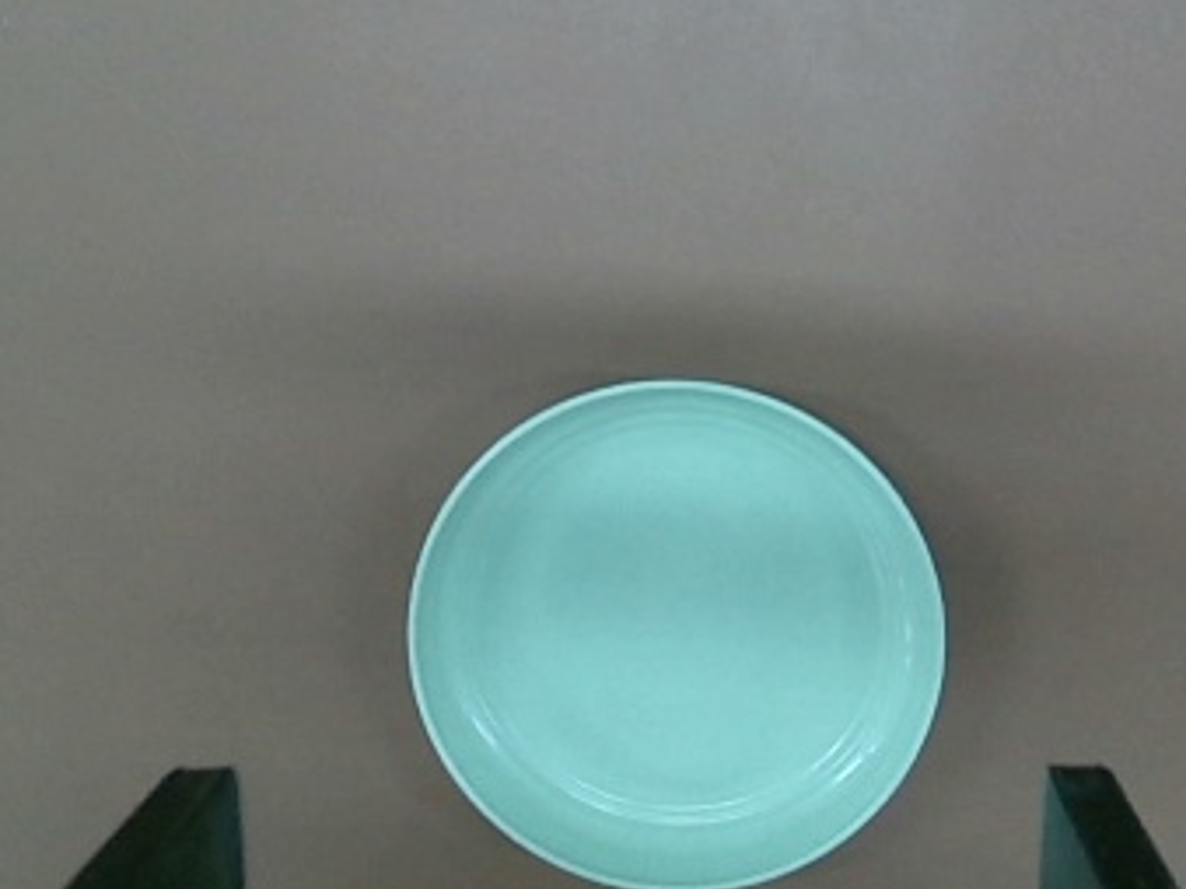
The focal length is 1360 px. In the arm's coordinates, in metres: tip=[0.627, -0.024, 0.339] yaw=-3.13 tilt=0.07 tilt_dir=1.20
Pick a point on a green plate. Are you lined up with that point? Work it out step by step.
Green plate: pixel (676, 617)
Where the gripper would land: (728, 310)
Offset right in the picture: about -0.021 m
Offset up in the picture: about -0.118 m
Picture right, in the arm's axes = (cos(yaw), sin(yaw)) = (cos(-3.13), sin(-3.13)) = (-1.000, -0.012)
Picture up, in the arm's axes = (-sin(yaw), cos(yaw)) = (0.012, -1.000)
Move = offset right * picture right + offset up * picture up = -0.021 * (-1.000, -0.012) + (-0.118) * (0.012, -1.000) = (0.020, 0.118) m
New position = tip + move = (0.627, -0.024) + (0.020, 0.118) = (0.647, 0.094) m
Distance to move = sqrt(0.020^2 + 0.118^2) = 0.120 m
Lined up (within 0.02 m)? 0.120 >= 0.02, so no
